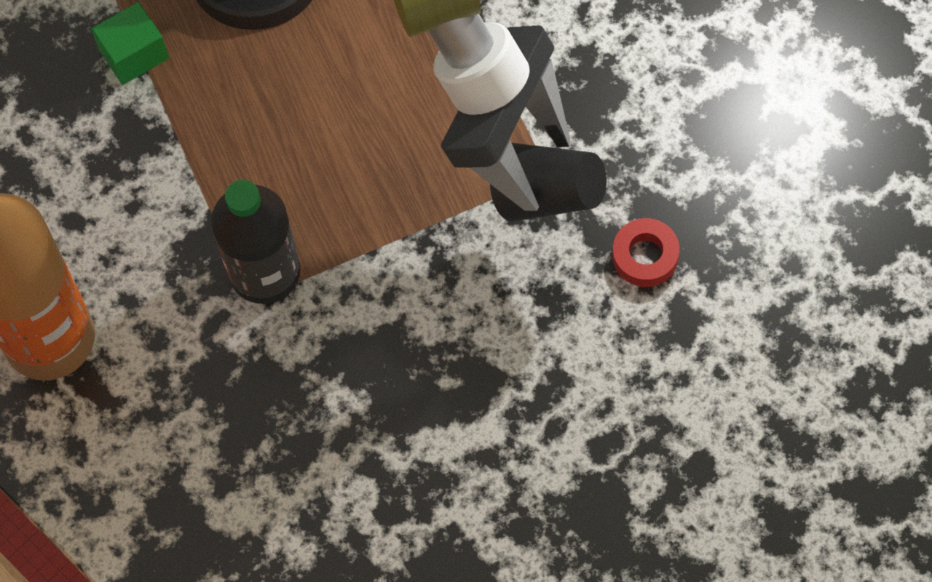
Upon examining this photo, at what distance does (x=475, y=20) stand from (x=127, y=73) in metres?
0.451

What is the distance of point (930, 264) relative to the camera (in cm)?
240.9

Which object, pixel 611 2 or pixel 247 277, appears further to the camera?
pixel 611 2

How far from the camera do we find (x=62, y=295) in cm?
227.8

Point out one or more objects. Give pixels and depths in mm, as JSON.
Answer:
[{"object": "cup", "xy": [555, 182], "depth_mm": 2295}]

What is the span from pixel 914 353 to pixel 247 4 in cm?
71.9

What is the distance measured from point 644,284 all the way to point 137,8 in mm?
557

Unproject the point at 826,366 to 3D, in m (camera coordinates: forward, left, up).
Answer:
(2.377, -0.332, -0.069)

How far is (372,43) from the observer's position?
2517 mm

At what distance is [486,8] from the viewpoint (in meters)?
2.527

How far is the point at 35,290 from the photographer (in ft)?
7.284

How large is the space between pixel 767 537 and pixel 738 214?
31.6 cm

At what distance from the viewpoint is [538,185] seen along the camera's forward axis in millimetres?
2304

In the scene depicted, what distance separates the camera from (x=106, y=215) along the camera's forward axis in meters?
2.461

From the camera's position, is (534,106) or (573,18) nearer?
(534,106)

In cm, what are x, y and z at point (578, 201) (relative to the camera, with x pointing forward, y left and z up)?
(229.4, -10.0, 8.0)

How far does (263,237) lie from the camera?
2.300 meters

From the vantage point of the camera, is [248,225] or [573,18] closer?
[248,225]
